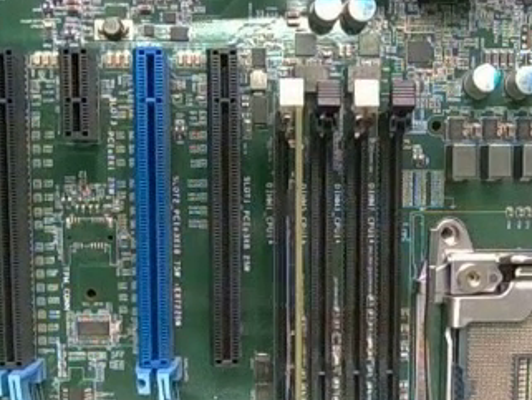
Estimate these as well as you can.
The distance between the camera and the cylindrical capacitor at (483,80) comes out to 7 in.
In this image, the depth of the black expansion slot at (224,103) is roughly 7 in.
